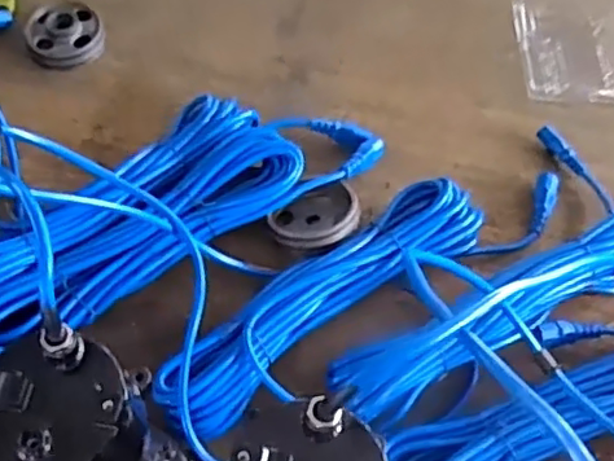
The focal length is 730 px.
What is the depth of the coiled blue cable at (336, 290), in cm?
66.2
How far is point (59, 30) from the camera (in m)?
0.828
